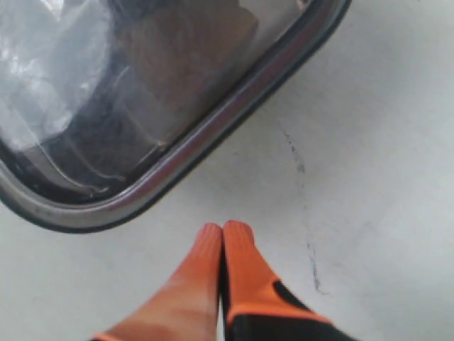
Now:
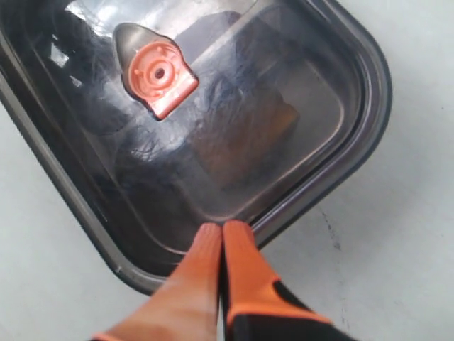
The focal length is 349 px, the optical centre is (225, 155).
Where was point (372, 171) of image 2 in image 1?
[339, 81]
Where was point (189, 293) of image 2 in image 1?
on the gripper
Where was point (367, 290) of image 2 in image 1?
[333, 213]
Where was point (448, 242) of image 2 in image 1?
[421, 154]
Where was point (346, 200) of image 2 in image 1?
[310, 117]
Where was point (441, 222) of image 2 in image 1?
[414, 132]
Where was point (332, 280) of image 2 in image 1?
[296, 206]
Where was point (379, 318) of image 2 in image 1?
[346, 241]
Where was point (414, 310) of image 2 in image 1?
[384, 230]
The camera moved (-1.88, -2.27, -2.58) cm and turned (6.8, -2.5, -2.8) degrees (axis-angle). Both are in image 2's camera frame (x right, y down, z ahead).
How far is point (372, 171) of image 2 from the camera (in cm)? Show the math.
Same point in image 1: (339, 81)
Lens distortion: small
With the camera's turn undone = (339, 81) rotated by (-6.8, 2.5, 2.8) degrees = (356, 129)
Shift in y = 129 − 171 = -42 px
Pixels from centre = 129 − 155 = -26 px
Depth = (focal length × move down − pixels from centre × move ahead) ÷ shift = (349 × (-2.27) − (-26) × (-2.58)) ÷ (-42) = (-792.23 − 67.08) ÷ (-42) = -859.31 ÷ (-42) = 20.5 cm
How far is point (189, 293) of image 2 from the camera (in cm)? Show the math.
Same point in image 1: it moves with the camera, so can't triangulate
Depth by eye ≈ 7.5 cm
